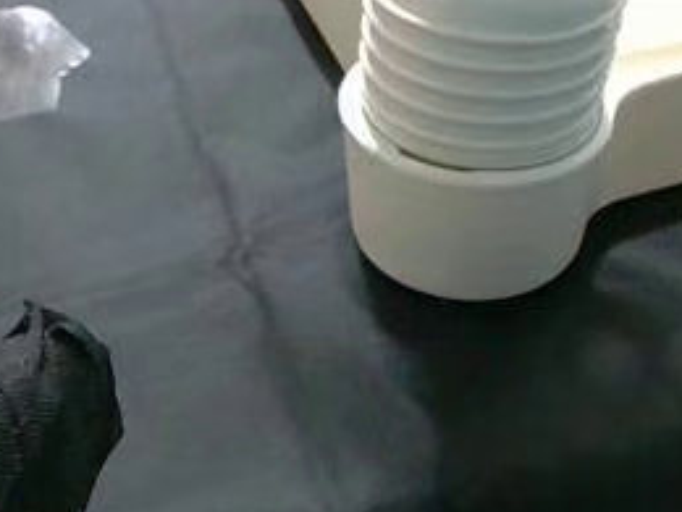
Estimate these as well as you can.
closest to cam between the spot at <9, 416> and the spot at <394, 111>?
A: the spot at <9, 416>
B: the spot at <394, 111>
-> A: the spot at <9, 416>
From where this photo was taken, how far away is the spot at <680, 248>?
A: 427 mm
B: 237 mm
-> B: 237 mm
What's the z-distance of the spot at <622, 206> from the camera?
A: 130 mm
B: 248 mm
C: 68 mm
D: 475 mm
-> B: 248 mm
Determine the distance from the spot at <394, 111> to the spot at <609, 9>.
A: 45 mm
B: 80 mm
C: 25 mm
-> A: 45 mm
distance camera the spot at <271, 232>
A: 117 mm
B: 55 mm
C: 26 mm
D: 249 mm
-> D: 249 mm
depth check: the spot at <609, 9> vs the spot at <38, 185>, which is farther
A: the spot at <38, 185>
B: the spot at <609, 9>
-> A: the spot at <38, 185>
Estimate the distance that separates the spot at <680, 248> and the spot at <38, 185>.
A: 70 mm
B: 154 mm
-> B: 154 mm
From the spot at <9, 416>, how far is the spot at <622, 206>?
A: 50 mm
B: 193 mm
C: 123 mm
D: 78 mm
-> B: 193 mm
